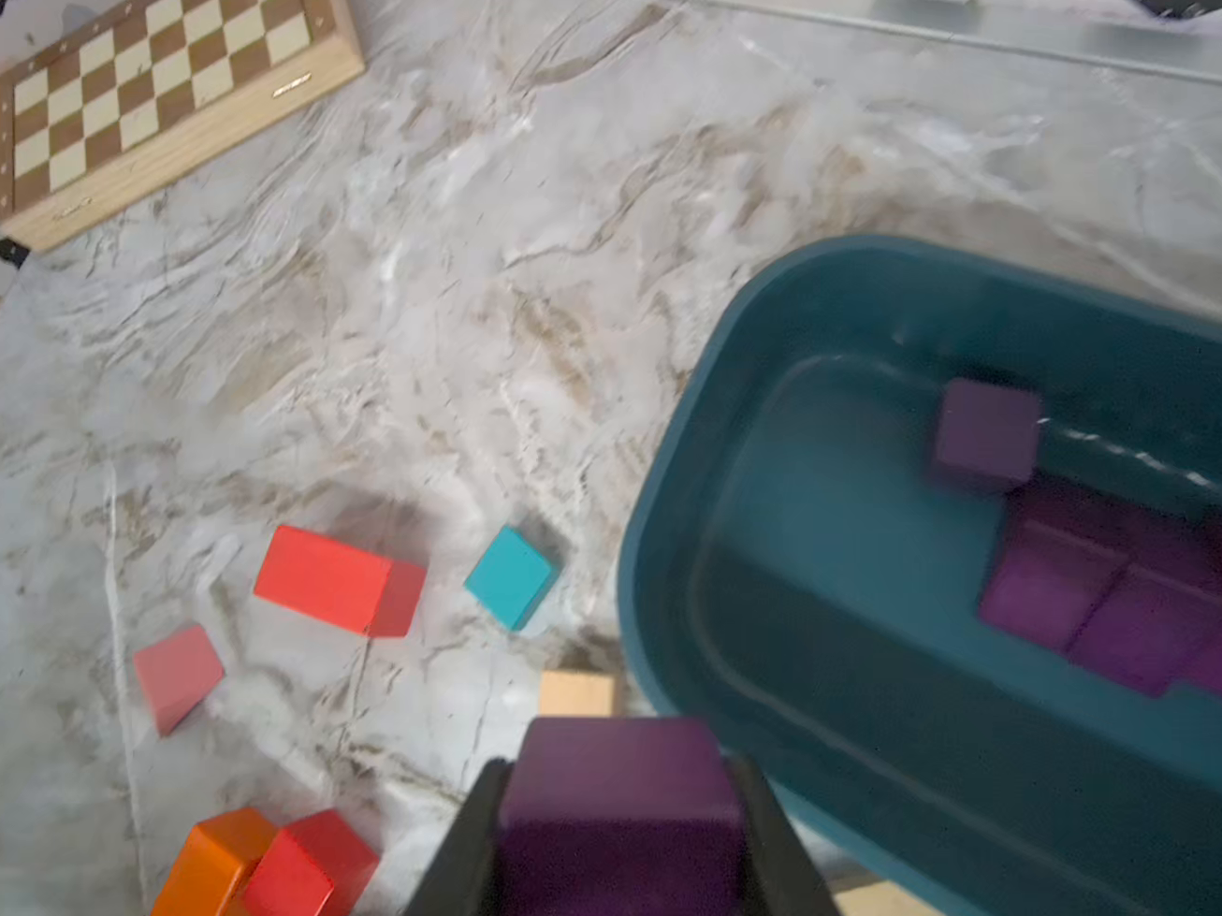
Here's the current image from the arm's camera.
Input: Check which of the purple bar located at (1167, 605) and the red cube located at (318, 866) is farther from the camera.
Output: the red cube
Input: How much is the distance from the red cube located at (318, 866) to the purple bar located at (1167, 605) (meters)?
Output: Around 0.299 meters, point to point.
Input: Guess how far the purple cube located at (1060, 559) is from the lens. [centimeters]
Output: Roughly 20.3 centimeters.
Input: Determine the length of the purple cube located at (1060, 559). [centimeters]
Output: About 5.4 centimeters.
